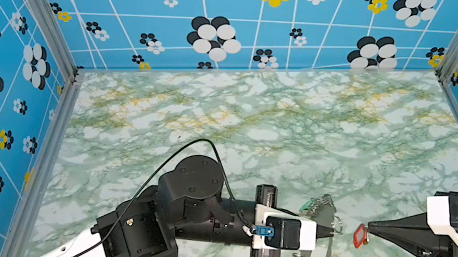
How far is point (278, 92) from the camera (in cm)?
117.2
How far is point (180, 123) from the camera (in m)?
1.10
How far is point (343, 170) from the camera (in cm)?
100.0
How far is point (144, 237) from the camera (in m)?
0.46
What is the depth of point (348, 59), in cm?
122.9
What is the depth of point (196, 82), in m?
1.20
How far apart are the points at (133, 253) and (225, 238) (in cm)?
11.0
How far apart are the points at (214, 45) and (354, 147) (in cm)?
50.8
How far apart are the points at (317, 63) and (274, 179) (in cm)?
44.5
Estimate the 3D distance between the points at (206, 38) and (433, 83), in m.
0.70
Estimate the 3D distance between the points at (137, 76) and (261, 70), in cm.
38.9
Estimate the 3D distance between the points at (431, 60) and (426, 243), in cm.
93.2
